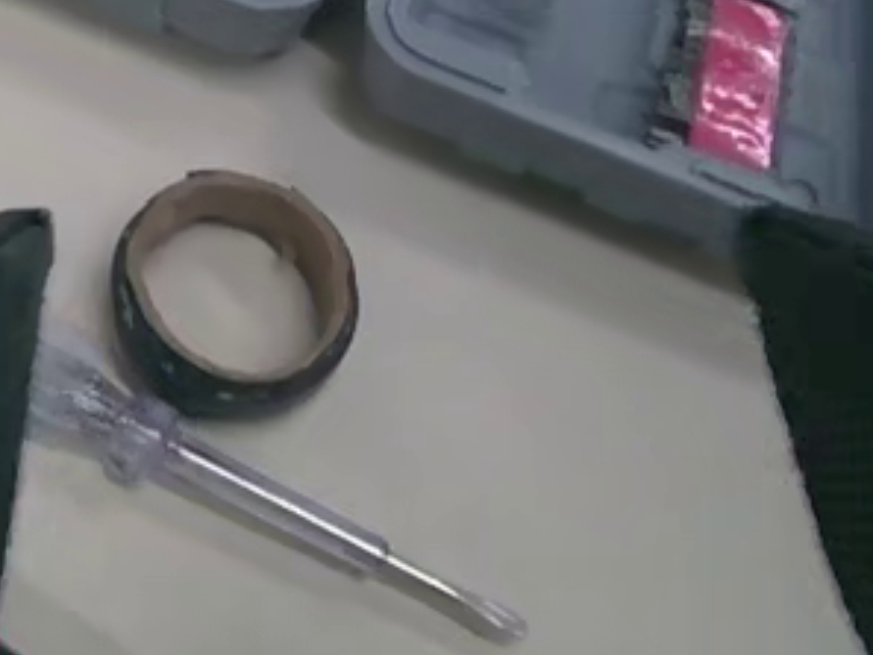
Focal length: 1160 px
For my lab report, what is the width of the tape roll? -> 40 mm
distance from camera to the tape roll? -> 182 mm
